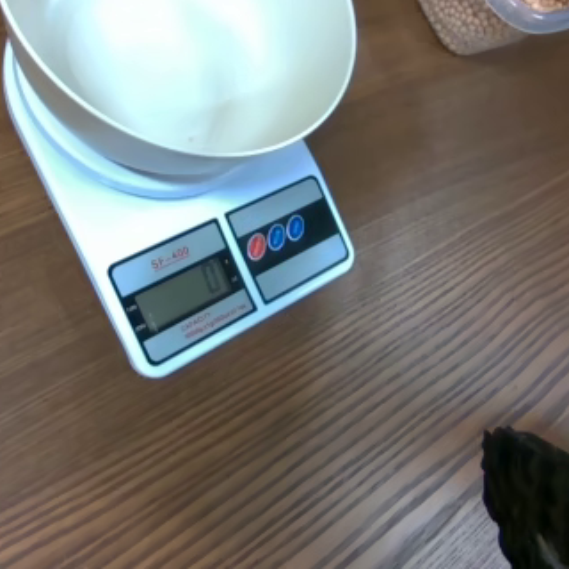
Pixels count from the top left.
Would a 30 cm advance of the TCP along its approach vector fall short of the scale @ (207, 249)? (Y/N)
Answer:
N
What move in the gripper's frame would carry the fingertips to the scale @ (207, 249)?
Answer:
left by 12 mm, down by 63 mm, forward by 206 mm
